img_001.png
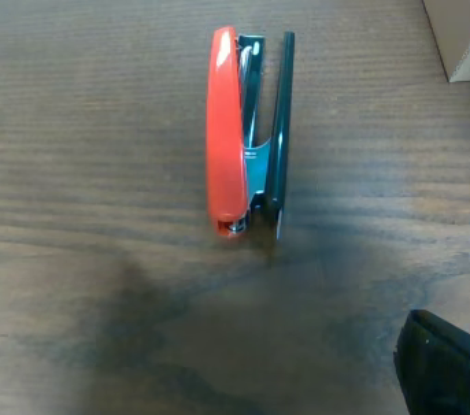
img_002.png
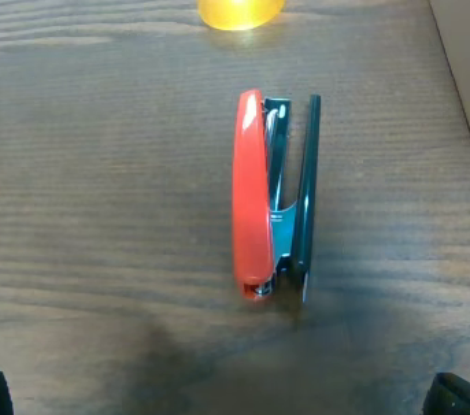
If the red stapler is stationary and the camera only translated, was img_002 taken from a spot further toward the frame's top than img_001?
yes

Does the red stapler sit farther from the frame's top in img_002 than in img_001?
yes

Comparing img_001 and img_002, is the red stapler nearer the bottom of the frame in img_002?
yes

